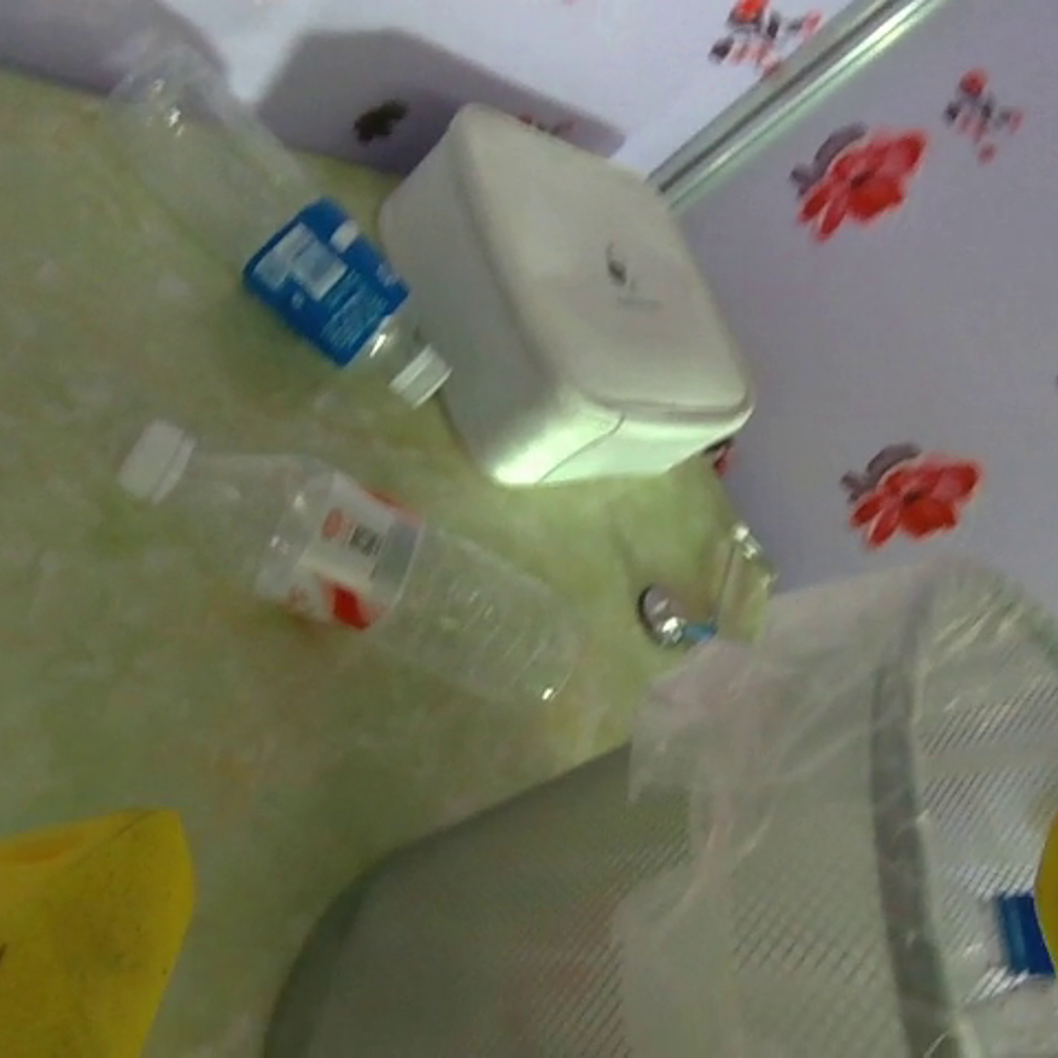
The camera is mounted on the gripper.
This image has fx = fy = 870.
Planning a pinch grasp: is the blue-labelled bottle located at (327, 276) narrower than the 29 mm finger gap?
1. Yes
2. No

2

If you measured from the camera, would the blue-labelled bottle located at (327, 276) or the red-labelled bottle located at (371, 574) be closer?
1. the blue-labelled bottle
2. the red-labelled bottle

2

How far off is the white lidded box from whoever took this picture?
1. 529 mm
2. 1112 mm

1

